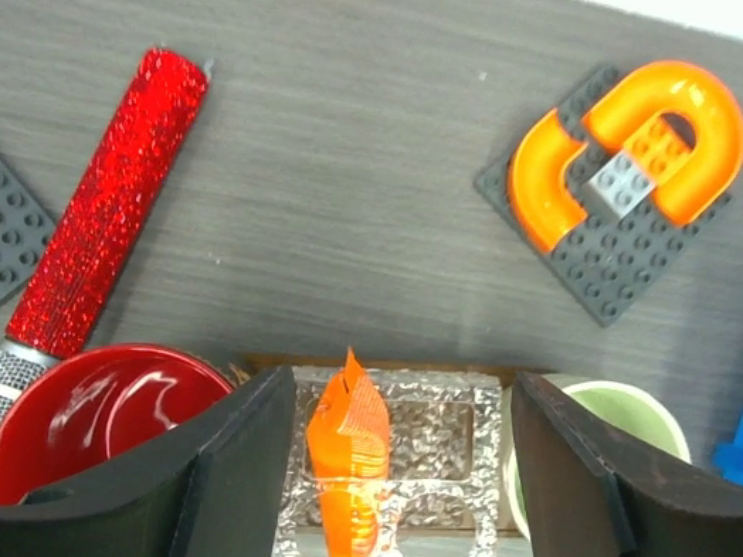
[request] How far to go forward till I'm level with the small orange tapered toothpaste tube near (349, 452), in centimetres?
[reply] 4.0 centimetres.
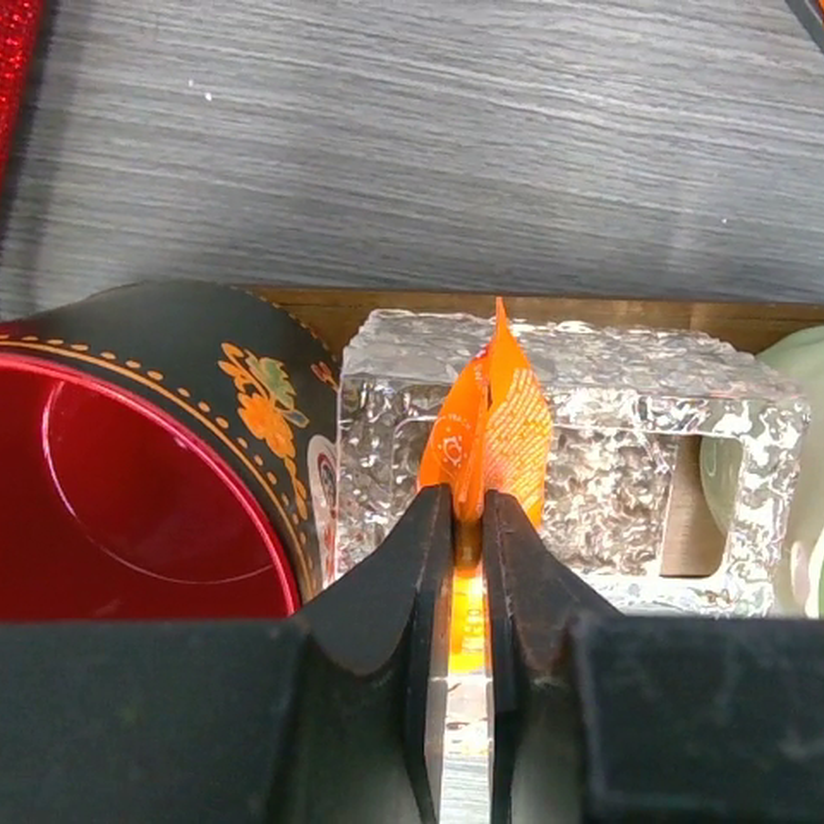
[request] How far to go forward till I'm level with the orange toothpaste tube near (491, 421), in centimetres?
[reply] 0.6 centimetres.
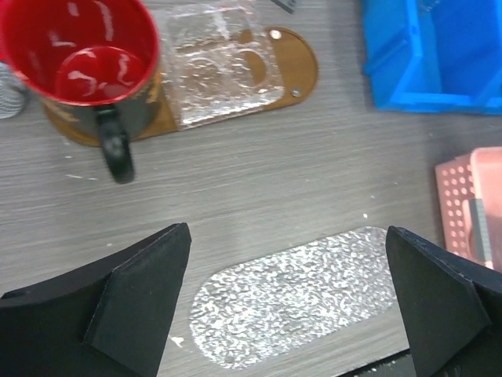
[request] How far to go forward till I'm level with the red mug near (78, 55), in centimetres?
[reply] 22.6 centimetres.
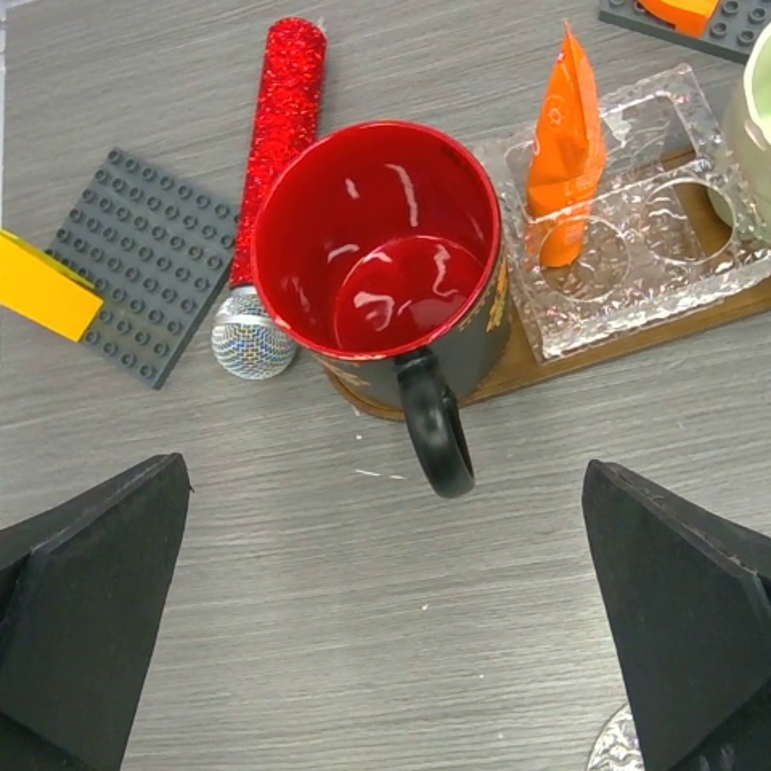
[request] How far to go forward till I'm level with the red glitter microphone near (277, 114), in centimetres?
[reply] 32.0 centimetres.
